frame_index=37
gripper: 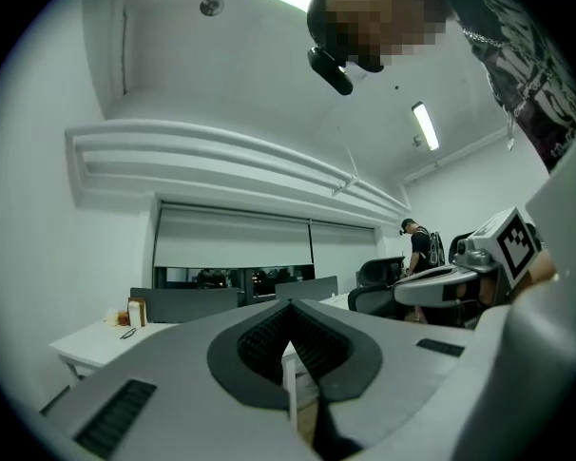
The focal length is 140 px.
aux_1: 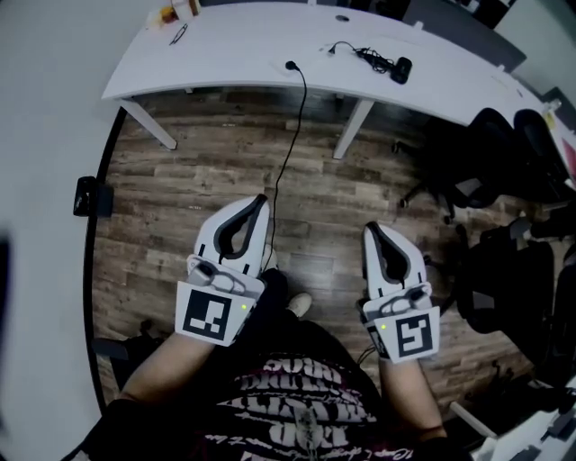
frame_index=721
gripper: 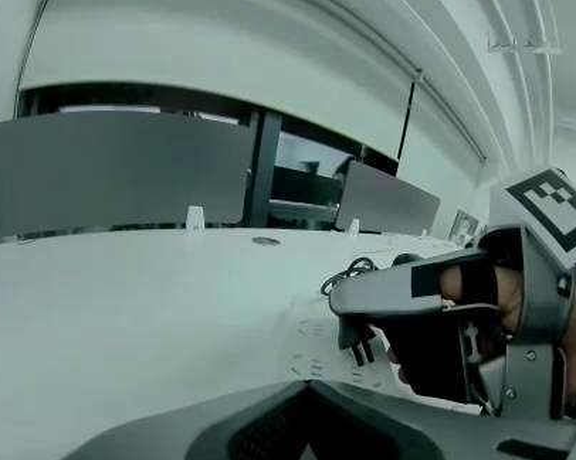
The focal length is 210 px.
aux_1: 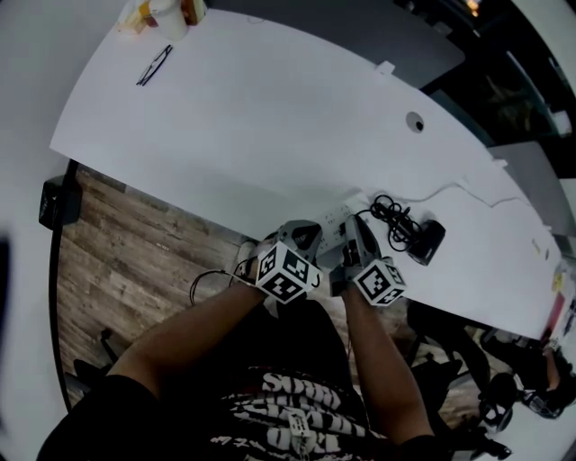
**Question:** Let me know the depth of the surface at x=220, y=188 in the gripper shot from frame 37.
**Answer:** 1.3m.

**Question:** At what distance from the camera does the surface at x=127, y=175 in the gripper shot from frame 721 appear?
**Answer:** 0.4m.

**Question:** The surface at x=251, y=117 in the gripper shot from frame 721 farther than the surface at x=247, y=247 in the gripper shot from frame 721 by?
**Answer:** 0.4m.

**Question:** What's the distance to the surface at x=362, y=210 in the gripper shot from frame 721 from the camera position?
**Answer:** 0.8m.

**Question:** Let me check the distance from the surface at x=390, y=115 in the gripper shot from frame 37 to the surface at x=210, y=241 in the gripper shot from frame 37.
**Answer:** 3.2m.

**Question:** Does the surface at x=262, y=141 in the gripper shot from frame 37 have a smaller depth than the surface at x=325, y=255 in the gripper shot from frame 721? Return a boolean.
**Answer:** False

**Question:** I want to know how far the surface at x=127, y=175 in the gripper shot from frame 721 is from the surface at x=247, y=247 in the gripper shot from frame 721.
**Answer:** 0.3m.

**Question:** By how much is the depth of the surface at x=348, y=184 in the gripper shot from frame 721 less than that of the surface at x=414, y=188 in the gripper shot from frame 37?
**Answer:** 1.9m.

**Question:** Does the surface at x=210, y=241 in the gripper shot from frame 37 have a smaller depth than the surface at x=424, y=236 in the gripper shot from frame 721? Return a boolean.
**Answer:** False

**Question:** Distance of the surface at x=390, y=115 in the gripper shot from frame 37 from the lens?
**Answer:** 1.7m.

